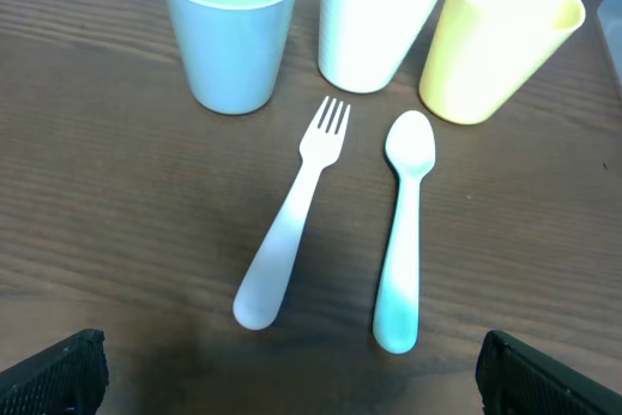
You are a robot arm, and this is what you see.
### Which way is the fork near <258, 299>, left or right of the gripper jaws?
left

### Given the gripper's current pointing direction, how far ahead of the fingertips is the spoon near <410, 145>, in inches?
around 7 in

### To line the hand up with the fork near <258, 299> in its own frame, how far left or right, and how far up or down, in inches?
left: 1 in, then down: 2 in

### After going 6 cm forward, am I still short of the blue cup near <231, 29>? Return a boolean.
true

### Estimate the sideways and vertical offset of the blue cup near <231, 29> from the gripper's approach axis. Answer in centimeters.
left: 3 cm, then up: 7 cm

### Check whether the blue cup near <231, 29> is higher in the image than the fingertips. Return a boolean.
true

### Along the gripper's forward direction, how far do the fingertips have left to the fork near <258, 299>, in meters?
around 0.08 m

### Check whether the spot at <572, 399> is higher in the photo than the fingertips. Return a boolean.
false

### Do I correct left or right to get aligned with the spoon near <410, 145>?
right

